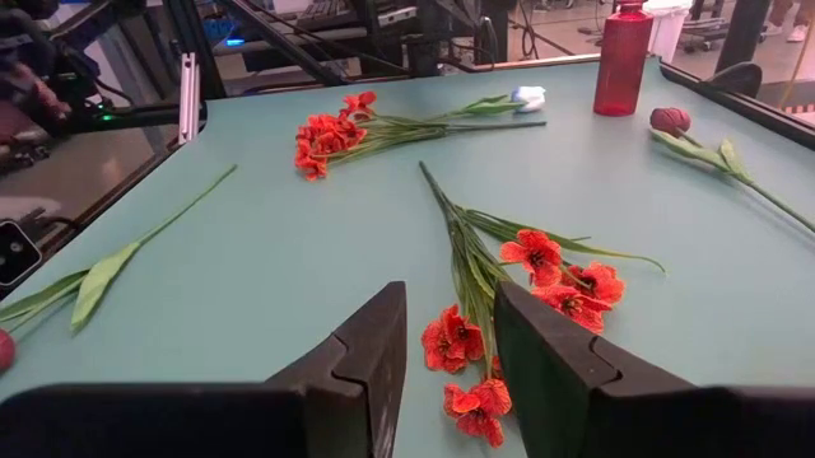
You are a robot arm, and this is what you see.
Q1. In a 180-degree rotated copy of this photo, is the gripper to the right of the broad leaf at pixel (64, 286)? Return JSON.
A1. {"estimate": "no"}

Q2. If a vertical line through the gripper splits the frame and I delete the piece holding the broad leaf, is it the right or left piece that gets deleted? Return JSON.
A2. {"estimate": "left"}

